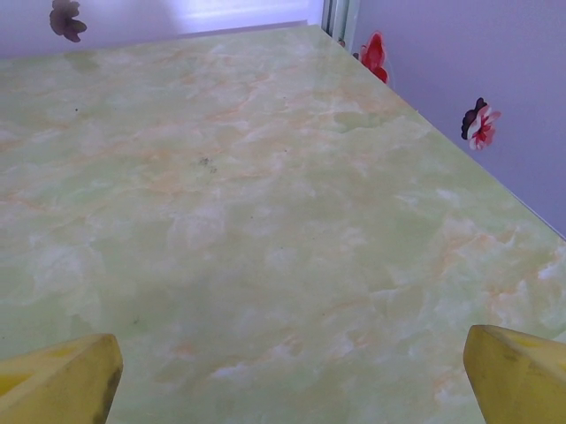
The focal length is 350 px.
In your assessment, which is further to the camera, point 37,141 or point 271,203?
point 37,141

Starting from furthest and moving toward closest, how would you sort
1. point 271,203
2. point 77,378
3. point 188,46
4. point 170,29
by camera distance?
point 170,29, point 188,46, point 271,203, point 77,378

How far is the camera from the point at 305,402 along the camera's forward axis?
142 millimetres

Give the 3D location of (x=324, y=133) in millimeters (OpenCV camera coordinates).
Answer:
(30, -62, 272)

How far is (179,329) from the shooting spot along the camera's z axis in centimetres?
16.1

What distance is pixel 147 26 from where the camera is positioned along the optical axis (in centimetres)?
38.5

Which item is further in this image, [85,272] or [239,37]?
[239,37]

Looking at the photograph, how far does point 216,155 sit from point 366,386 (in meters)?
0.176

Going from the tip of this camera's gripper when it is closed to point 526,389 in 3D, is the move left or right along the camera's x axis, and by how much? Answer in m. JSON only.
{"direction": "right", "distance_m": 0.049}

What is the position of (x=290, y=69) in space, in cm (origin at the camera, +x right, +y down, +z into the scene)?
(0.5, -14.4, 34.5)

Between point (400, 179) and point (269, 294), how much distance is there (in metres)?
0.126

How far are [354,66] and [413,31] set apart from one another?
0.075m

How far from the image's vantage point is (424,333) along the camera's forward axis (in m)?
0.164

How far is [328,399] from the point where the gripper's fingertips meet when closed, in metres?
0.067

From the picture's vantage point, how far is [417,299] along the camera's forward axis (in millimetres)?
176

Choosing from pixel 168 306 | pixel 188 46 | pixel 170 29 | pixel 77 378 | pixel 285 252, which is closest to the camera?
pixel 77 378

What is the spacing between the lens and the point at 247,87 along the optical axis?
1.043ft

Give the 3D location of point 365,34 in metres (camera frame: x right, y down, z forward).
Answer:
(0.101, -0.224, 0.431)

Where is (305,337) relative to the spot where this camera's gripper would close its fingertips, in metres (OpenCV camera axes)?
(0.008, 0.022, 0.068)

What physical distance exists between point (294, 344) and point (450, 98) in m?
0.296

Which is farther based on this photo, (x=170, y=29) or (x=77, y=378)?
(x=170, y=29)

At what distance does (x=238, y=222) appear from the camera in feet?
0.678

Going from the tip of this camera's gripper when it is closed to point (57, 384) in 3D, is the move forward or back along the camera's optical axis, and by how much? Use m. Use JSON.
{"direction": "back", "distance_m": 0.022}

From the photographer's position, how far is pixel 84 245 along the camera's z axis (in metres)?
0.191

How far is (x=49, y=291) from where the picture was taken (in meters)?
0.171

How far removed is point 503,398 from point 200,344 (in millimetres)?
120

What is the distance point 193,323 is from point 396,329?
0.097 m
